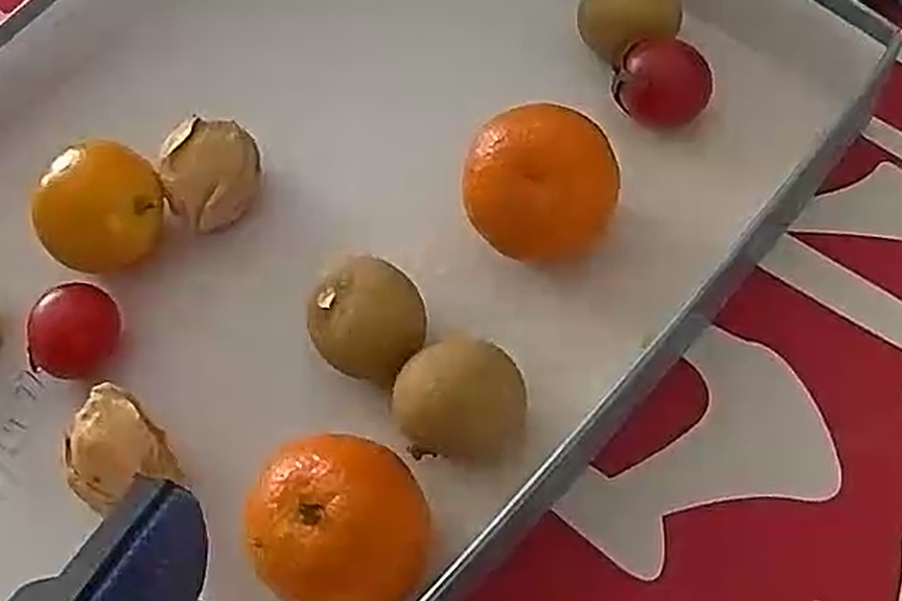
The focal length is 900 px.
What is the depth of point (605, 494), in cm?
18.6
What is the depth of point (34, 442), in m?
0.19
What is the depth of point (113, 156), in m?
0.20
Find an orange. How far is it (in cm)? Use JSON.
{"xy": [543, 170], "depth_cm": 19.1}
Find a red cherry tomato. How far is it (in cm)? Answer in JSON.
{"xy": [74, 321], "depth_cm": 18.8}
